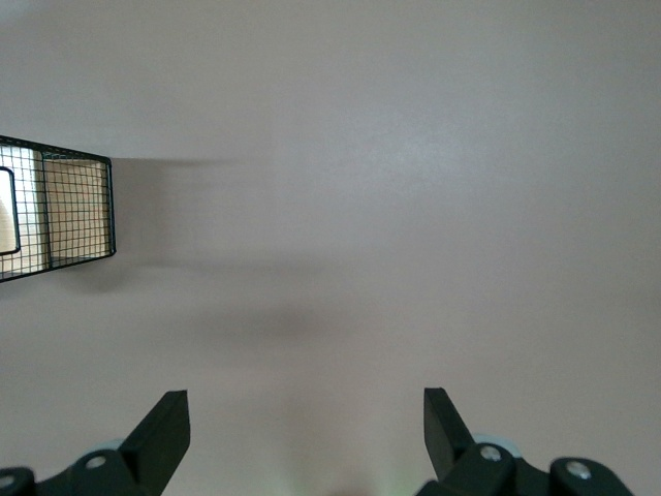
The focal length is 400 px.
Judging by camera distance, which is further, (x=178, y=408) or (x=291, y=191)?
(x=291, y=191)

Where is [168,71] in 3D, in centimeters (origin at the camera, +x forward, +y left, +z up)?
(61.5, 25.5, 27.6)

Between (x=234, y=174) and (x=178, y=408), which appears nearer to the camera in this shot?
(x=178, y=408)

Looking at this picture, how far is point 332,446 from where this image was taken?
2.265ft

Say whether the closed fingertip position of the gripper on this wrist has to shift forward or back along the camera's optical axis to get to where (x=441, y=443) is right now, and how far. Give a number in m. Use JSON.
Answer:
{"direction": "back", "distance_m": 0.039}

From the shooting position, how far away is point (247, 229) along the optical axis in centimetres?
64.4

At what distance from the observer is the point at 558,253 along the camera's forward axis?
2.081 ft

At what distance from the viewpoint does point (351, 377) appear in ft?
2.205

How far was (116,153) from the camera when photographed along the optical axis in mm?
633

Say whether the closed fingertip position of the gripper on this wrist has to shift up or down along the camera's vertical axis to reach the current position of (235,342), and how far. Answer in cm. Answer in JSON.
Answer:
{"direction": "down", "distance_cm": 9.6}

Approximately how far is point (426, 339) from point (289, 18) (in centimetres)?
54.7

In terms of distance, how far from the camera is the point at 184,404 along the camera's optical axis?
0.149 metres

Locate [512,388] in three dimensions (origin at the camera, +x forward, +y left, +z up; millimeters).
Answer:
(666, -301, -232)

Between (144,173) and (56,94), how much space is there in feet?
0.594

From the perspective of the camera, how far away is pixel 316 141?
24.51 inches

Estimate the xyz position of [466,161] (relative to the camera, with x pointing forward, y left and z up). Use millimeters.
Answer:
(620, -207, 137)

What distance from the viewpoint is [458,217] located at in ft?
2.072

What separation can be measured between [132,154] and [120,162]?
25 millimetres

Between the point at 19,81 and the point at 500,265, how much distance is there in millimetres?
814

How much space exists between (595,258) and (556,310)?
102mm

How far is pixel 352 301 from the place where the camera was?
25.75 inches

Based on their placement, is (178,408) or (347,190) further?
(347,190)

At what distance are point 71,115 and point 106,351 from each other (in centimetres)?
39.2

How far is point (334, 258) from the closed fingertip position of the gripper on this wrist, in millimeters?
484

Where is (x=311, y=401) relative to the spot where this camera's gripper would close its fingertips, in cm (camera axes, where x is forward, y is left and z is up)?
(51.6, 2.6, -19.9)
